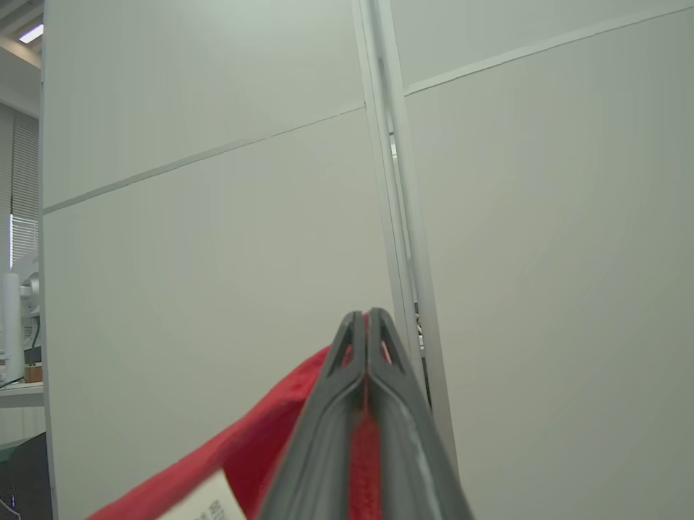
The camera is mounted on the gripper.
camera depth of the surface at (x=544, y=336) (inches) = 22
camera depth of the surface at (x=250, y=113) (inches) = 30
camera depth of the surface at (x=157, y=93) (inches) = 35
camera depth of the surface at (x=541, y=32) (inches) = 23
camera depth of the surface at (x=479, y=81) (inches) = 25
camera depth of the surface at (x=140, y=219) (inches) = 34
